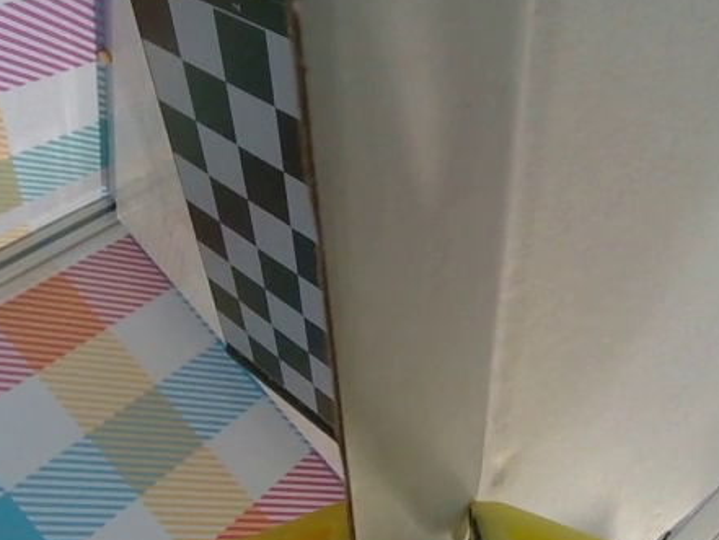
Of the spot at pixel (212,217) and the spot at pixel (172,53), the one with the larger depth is the spot at pixel (212,217).
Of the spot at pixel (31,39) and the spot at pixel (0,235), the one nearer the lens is the spot at pixel (31,39).
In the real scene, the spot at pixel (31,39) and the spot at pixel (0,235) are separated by 26.5 cm, point to point.
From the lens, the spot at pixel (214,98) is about 37.2 cm away.
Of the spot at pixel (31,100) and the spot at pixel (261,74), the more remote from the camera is the spot at pixel (31,100).
